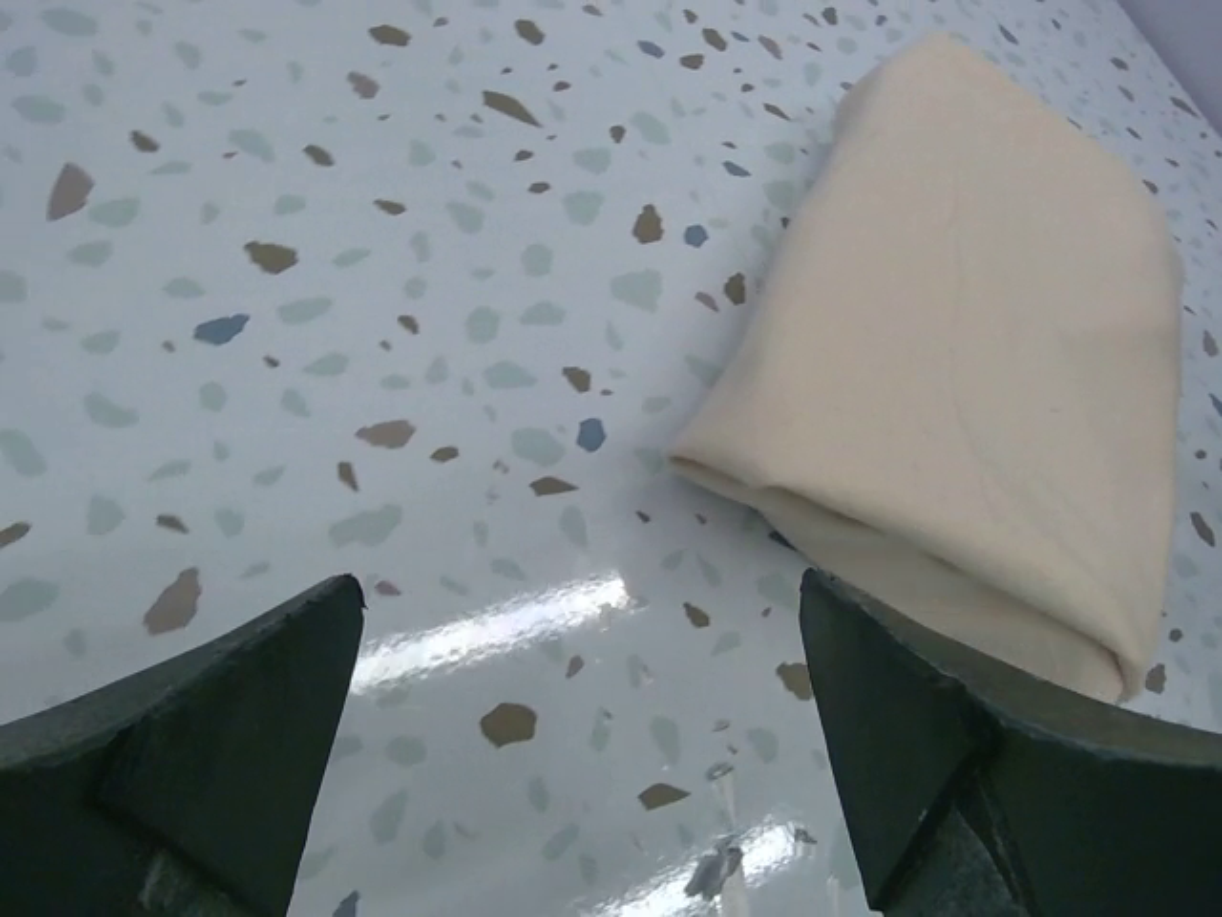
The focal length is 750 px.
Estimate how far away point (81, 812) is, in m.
0.069
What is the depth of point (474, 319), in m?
0.312
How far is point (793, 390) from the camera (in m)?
0.259
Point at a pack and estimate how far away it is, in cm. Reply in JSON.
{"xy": [991, 325], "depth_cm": 30.9}
